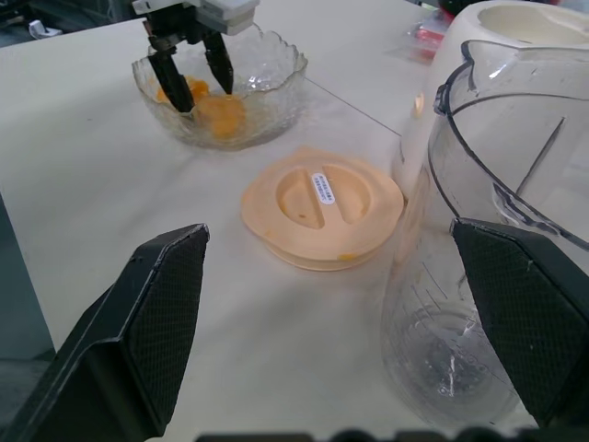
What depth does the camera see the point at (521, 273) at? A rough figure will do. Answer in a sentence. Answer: It's 73 millimeters away.
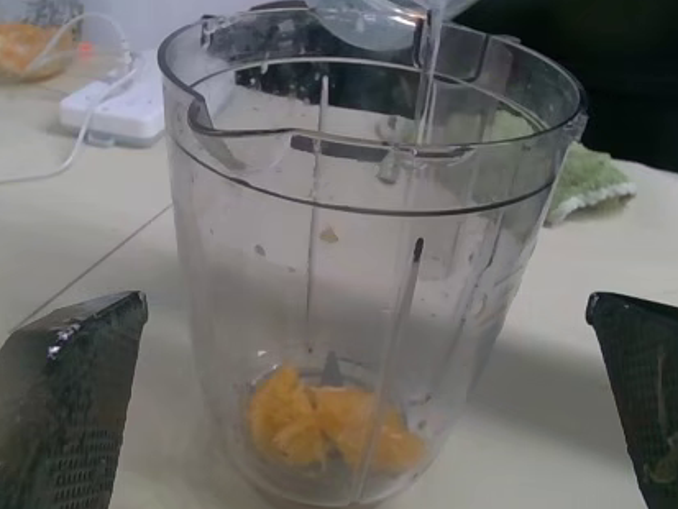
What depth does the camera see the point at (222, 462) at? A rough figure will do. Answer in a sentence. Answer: It's 275 millimeters away.
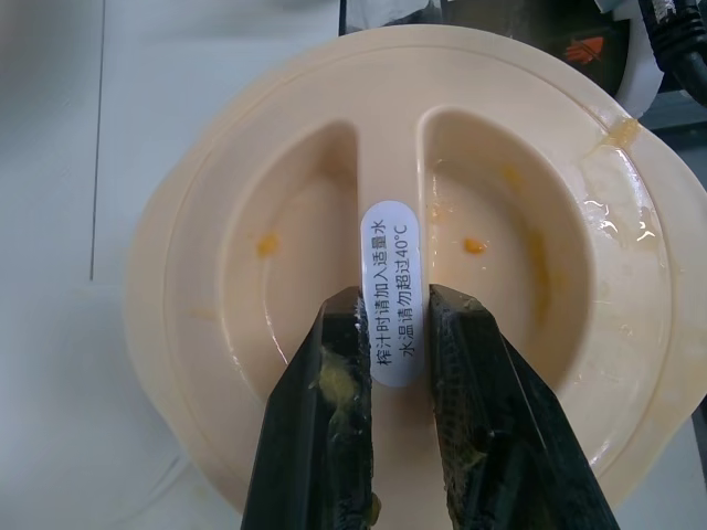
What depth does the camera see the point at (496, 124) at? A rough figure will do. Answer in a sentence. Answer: It's 111 millimeters away.
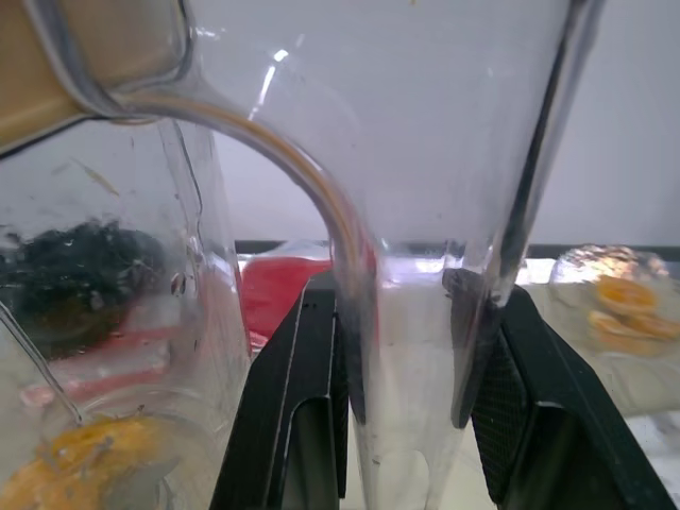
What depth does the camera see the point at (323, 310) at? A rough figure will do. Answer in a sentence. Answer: It's 71 millimeters away.
